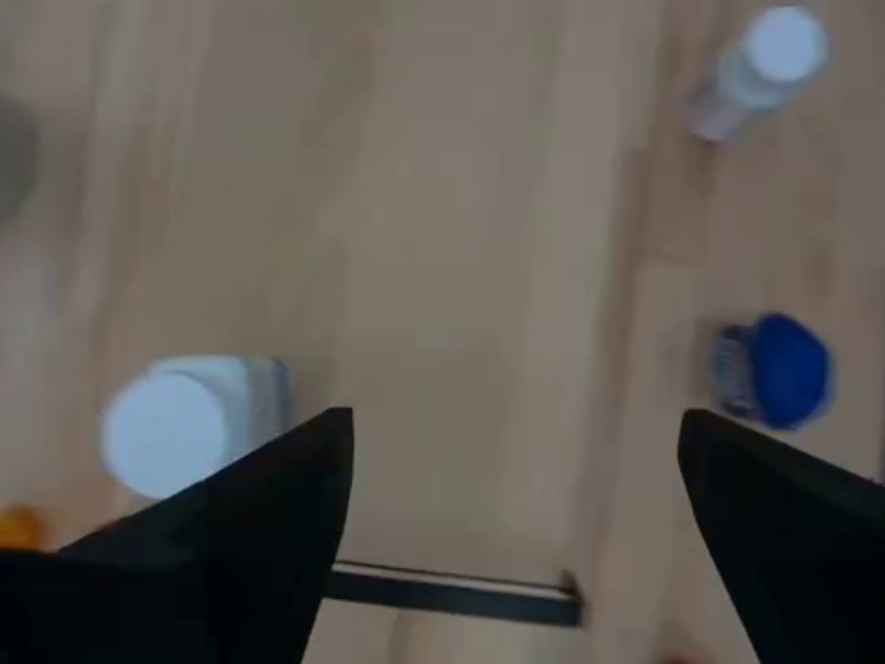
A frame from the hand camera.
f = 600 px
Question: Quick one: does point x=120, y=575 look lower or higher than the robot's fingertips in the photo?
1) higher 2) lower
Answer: 2)

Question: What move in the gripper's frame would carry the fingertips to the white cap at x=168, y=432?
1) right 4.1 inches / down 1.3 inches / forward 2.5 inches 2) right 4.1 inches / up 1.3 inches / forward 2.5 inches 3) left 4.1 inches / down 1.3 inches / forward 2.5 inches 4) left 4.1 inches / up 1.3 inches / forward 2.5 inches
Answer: 3)

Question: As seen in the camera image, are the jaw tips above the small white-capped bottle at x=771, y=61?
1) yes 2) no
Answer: 2)

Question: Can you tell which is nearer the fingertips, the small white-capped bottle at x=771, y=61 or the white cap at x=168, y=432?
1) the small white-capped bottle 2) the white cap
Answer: 2)

